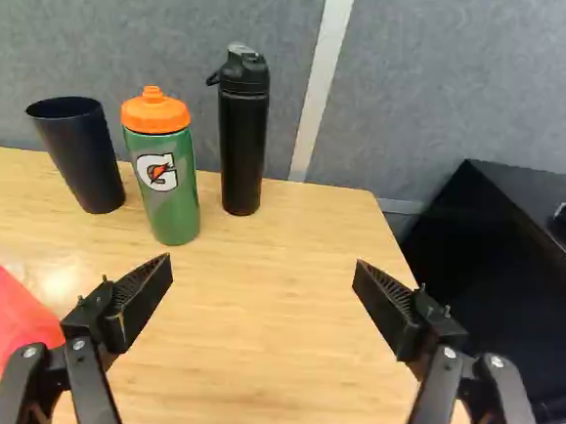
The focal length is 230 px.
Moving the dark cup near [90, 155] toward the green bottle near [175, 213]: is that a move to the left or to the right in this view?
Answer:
right
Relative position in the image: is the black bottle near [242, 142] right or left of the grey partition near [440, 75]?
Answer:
left
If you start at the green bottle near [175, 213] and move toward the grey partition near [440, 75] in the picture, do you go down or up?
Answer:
up
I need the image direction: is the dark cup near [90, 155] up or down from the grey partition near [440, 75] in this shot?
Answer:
down
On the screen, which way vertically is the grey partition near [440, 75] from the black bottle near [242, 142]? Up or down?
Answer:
up
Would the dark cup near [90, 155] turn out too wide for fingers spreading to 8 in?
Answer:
nope
